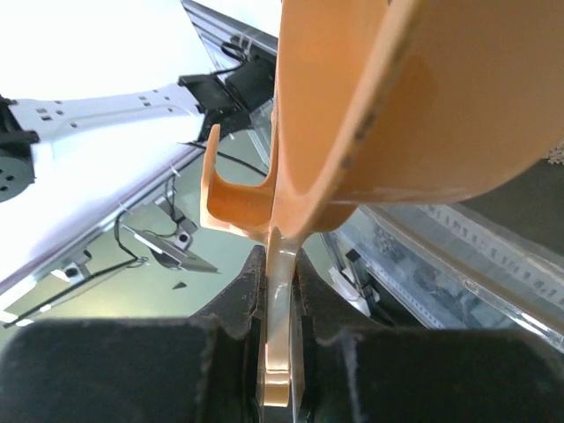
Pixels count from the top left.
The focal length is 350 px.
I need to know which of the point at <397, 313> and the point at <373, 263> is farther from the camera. The point at <397, 313>
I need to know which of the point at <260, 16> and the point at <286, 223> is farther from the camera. The point at <260, 16>
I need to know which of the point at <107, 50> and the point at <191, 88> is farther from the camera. The point at <107, 50>
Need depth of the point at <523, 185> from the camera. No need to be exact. Roughly 0.21 metres
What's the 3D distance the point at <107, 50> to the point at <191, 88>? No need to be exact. Roughly 0.33 metres
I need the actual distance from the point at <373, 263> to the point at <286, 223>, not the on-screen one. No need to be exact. Roughly 0.71 metres
